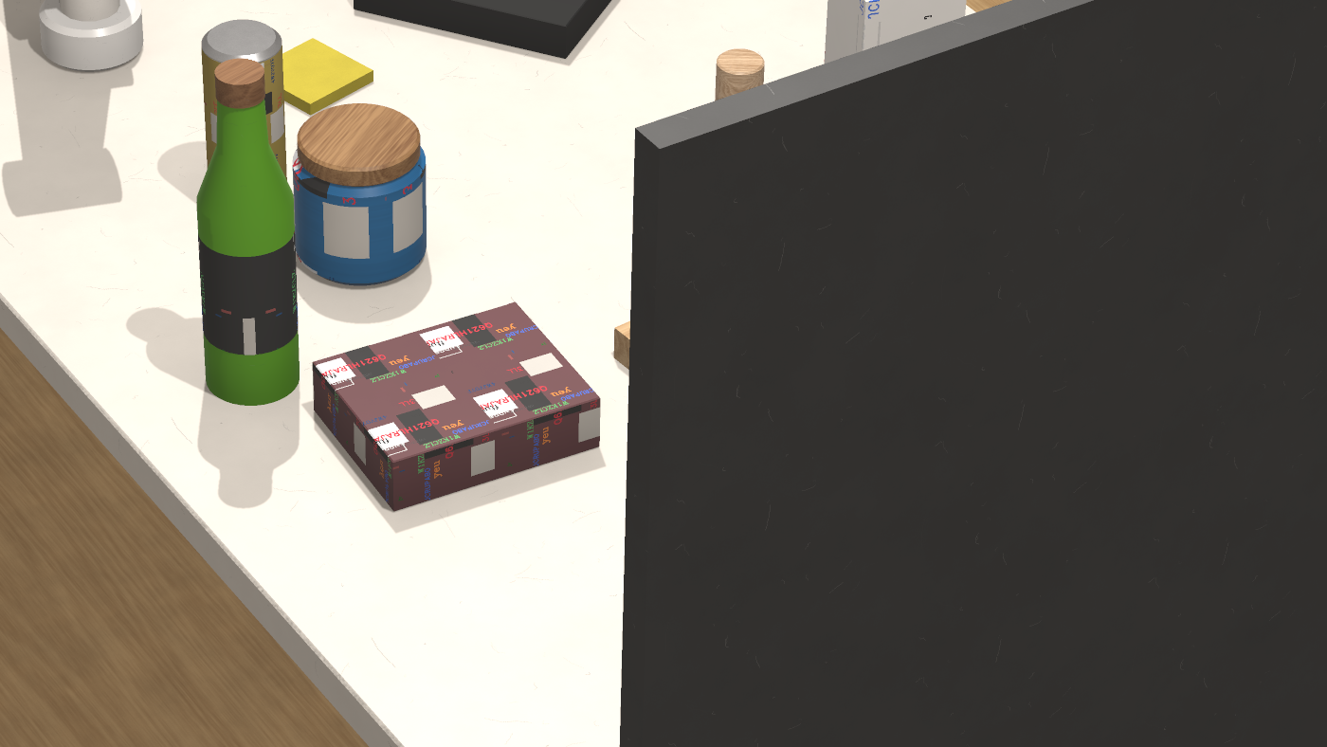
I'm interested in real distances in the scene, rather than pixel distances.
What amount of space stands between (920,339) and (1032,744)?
1.071 ft

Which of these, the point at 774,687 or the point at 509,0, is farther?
the point at 509,0

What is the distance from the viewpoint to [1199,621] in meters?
2.25

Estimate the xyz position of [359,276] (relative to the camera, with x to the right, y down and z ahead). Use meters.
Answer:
(-0.200, -0.064, 2.681)

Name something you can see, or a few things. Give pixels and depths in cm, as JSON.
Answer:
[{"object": "tile", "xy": [320, 76], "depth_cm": 287.9}, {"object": "jar", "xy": [359, 194], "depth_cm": 264.4}]

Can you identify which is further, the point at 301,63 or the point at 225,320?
the point at 301,63

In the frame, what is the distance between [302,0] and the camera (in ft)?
9.77

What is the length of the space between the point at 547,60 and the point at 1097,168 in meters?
0.98

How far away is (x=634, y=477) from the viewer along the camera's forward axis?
1.95 metres

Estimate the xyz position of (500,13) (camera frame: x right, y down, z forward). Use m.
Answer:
(-0.116, -0.257, 2.921)

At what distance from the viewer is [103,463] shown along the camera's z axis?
3.54 m

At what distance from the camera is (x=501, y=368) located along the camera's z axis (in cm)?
255.7

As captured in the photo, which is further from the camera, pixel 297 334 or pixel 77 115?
pixel 77 115

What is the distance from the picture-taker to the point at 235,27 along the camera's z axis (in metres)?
2.69

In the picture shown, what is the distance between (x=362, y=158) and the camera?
2644 millimetres

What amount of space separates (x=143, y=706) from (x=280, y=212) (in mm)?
876

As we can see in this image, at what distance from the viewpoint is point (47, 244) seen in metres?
2.72

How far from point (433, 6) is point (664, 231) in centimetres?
112.1
